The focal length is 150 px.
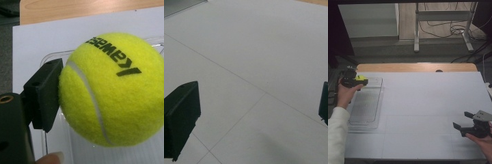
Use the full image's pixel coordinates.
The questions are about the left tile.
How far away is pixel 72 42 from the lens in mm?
225

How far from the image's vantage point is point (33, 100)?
80 millimetres

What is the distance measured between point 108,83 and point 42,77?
0.038 metres

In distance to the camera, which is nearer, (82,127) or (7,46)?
(82,127)

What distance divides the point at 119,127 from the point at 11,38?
1245mm

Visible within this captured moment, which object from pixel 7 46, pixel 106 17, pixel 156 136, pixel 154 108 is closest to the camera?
pixel 154 108

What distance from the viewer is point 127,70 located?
0.239 ft

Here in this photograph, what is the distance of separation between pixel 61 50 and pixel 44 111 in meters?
0.152

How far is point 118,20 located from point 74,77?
18.6 cm

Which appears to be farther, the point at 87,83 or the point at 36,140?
the point at 36,140

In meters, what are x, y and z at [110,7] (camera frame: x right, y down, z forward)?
(0.054, -0.140, 0.275)

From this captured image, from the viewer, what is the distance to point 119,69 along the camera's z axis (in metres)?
0.074

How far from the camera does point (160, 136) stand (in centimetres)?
16.2

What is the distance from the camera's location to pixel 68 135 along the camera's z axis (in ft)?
0.565

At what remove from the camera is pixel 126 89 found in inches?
2.78

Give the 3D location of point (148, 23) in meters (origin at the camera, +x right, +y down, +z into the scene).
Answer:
(0.106, -0.093, 0.223)

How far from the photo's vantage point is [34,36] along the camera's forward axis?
237mm
